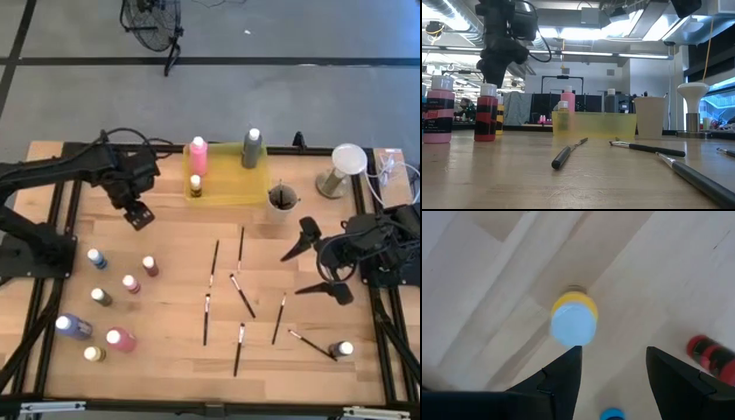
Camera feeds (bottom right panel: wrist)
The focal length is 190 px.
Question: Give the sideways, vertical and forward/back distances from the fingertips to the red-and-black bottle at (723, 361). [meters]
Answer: 0.112 meters to the right, then 0.044 meters down, then 0.063 meters forward

